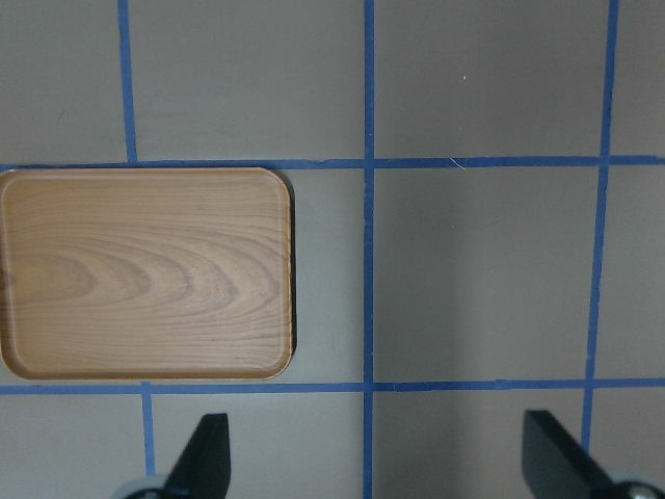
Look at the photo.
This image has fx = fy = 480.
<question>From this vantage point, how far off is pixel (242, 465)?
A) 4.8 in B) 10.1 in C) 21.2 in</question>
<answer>C</answer>
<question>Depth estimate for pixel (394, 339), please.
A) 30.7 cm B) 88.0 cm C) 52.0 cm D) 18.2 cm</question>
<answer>C</answer>
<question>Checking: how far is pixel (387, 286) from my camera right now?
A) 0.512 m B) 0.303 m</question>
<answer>A</answer>
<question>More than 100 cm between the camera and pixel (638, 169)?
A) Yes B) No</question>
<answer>B</answer>
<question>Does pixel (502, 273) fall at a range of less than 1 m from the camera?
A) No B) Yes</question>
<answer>B</answer>
